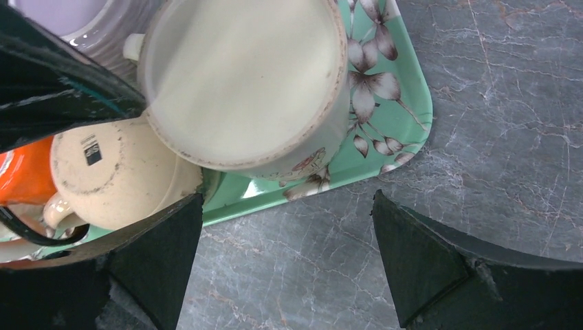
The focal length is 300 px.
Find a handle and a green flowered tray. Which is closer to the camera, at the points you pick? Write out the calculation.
Handle: pixel (134, 40), depth ≈ 17.8 cm
Green flowered tray: pixel (391, 109), depth ≈ 22.5 cm
Compare the depths: 17.8 < 22.5
Closer to the camera: handle
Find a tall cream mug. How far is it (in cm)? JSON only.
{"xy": [241, 61], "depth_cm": 13.5}
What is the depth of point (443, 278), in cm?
8.0
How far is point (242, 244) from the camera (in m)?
0.243
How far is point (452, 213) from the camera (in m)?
0.213
